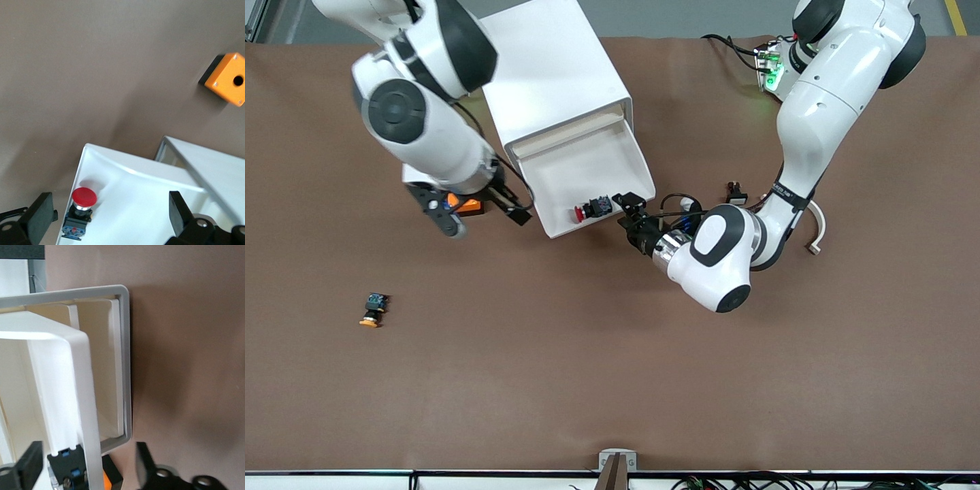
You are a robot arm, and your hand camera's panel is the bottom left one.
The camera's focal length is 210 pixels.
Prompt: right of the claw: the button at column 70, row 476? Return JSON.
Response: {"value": false}

